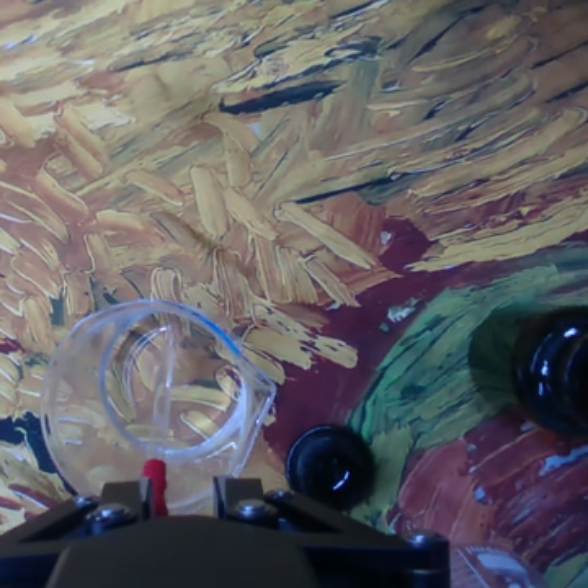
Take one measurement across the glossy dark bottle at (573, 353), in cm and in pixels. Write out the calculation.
Actual size ≈ 5.2 cm
Opposite edges: (573, 307), (573, 435)
Size in pixels = 435 − 307 = 128 px
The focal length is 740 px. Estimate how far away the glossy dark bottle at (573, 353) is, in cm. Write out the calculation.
Distance = focal length × actual size ÷ size in pixels = 740 × 5.2 ÷ 128 = 30.1 cm
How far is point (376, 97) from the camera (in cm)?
38.6
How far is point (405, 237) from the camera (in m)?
0.384
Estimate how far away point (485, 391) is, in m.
0.379
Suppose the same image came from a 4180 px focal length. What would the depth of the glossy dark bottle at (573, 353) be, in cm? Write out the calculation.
Distance = focal length × actual size ÷ size in pixels = 4180 × 5.2 ÷ 128 = 169.8 cm
